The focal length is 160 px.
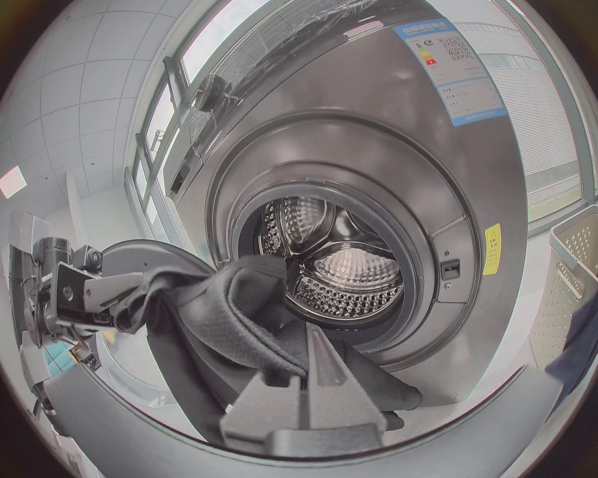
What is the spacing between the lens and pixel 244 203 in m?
0.231

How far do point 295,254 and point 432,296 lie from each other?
0.502m

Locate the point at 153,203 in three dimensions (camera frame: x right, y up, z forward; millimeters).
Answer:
(-2499, 595, 2142)

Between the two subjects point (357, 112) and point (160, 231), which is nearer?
point (357, 112)

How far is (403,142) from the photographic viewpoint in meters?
0.113

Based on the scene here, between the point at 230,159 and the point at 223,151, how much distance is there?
0.049ft

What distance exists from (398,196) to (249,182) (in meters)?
0.191

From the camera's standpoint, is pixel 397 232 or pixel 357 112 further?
pixel 397 232

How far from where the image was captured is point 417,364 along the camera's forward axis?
0.189 metres

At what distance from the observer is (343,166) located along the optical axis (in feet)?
0.507

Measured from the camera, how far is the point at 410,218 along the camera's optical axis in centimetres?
14.2

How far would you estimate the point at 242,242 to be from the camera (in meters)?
0.289

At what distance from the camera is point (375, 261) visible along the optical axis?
0.474m

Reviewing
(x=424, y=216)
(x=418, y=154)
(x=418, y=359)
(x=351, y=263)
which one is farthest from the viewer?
(x=351, y=263)

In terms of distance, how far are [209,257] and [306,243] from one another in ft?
1.087

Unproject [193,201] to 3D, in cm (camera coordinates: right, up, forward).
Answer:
(-22.2, 7.7, 29.5)

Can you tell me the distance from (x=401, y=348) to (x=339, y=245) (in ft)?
1.141

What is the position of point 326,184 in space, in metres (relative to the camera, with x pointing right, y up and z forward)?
(0.029, 0.057, 0.166)

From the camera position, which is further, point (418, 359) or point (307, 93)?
point (418, 359)

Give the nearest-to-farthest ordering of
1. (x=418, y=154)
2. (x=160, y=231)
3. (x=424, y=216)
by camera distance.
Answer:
(x=418, y=154)
(x=424, y=216)
(x=160, y=231)

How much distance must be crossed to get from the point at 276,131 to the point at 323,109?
60mm

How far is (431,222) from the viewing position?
0.131 meters

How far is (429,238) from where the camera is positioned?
13.8 centimetres
